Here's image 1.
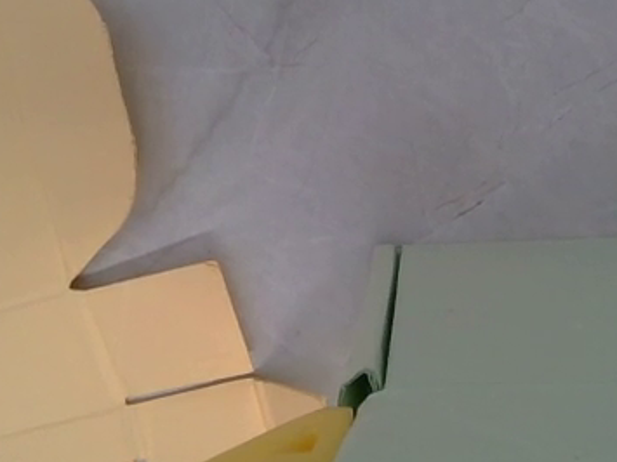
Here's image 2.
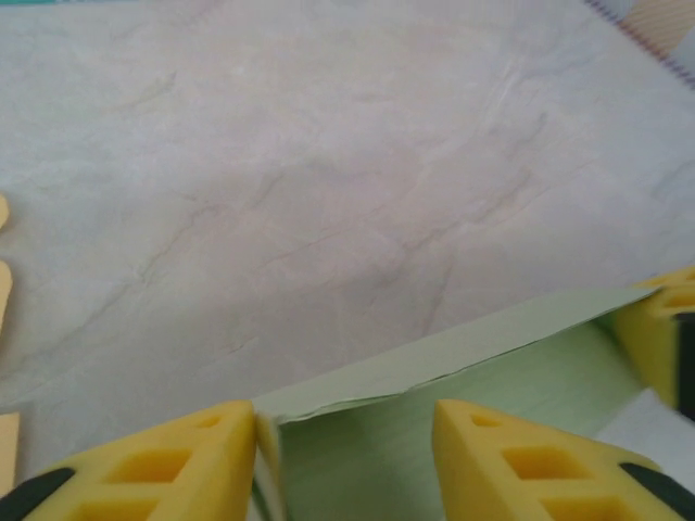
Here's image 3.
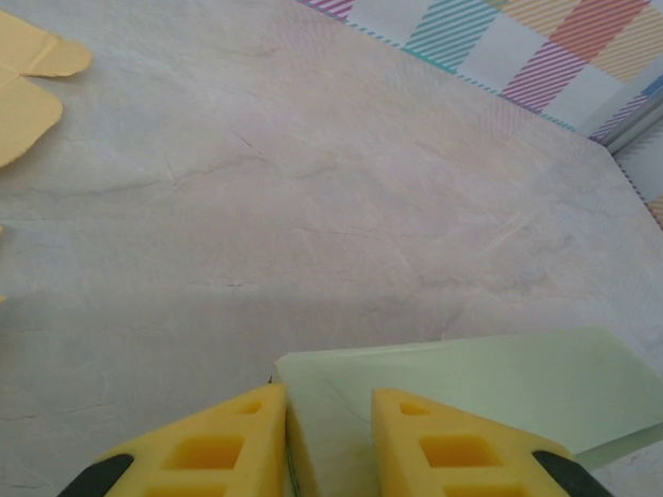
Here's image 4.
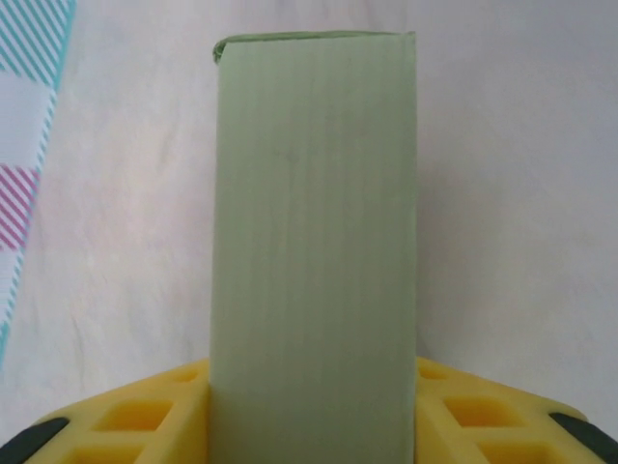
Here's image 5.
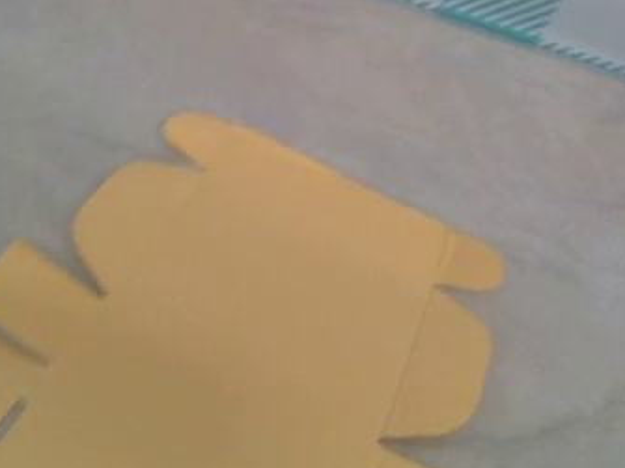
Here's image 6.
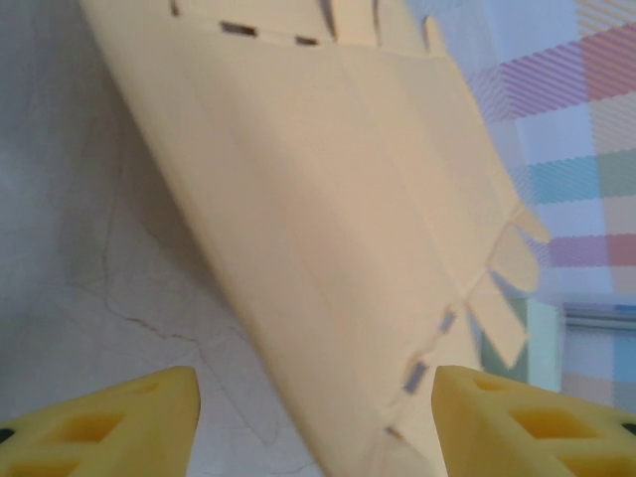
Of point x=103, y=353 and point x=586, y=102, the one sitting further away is point x=586, y=102.
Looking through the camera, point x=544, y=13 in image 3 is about 53.7cm away.
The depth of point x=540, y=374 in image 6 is 38.5cm.
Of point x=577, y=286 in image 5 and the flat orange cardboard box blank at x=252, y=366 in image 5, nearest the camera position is the flat orange cardboard box blank at x=252, y=366 in image 5.
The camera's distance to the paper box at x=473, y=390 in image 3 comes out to 11.6cm.
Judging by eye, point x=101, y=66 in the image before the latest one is 43.9cm from the camera.
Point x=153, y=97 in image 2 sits 34.1cm from the camera.
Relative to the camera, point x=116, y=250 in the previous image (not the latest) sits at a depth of 36.3cm.
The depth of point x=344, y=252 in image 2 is 29.1cm.
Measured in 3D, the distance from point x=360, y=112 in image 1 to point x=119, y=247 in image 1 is 8.5cm.
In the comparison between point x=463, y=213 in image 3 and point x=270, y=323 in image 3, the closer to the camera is point x=270, y=323 in image 3.
